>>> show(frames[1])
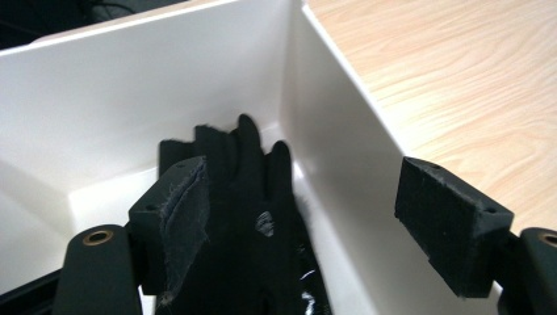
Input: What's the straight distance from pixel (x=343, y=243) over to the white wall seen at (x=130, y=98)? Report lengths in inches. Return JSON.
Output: {"result_in": 8.1}
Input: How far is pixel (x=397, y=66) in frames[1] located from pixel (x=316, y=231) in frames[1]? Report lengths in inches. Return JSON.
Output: {"result_in": 9.0}
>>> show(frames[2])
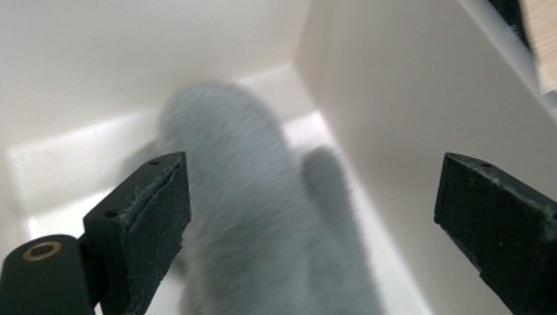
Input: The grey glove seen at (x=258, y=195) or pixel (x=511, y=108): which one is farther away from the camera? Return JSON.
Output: {"result": "grey glove seen at (x=258, y=195)"}
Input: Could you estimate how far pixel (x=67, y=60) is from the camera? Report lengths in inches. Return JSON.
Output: {"result_in": 7.1}
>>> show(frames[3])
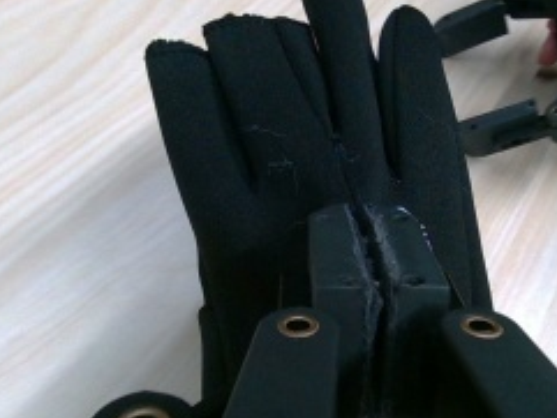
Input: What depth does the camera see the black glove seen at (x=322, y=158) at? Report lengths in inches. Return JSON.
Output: {"result_in": 5.0}
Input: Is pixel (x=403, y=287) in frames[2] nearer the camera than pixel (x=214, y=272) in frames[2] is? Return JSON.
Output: {"result": false}
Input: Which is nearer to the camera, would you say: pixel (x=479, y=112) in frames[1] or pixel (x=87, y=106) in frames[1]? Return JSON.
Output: {"result": "pixel (x=87, y=106) in frames[1]"}
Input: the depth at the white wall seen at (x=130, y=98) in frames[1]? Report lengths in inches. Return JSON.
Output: {"result_in": 8.1}
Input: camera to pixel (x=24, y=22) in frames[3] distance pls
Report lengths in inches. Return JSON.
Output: {"result_in": 9.8}
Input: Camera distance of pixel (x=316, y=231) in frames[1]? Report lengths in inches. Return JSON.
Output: {"result_in": 10.0}
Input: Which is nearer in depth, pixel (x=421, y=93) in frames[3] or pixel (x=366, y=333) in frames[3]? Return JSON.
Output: {"result": "pixel (x=366, y=333) in frames[3]"}
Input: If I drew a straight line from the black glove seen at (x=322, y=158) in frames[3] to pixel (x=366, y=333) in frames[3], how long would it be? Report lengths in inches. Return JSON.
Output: {"result_in": 2.3}
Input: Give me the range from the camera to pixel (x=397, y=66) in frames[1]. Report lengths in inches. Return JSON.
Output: {"result_in": 13.6}
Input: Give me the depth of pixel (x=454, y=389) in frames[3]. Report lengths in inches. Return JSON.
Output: {"result_in": 2.6}
